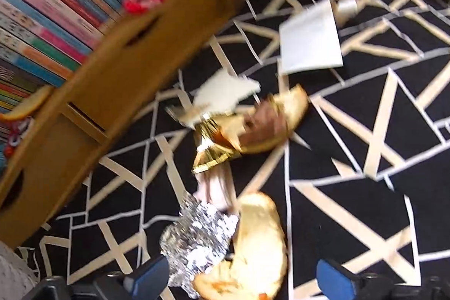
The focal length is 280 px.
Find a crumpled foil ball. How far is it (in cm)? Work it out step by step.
Position in the image: (199, 246)
Edges: (164, 230), (221, 260)
Size in pixels = sqrt((221 - 164)^2 + (260 - 230)^2) = 64 px
True size ≈ 4.8 cm
Distance = focal length * true size / size in pixels = 280 * 4.8 / 64 = 21.0 cm
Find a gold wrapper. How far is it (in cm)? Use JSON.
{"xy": [210, 150], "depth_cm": 21.4}
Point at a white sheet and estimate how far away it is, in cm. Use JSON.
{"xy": [311, 40], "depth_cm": 24.7}
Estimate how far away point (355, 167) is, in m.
0.191
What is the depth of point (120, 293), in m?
0.077
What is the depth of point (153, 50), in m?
0.284
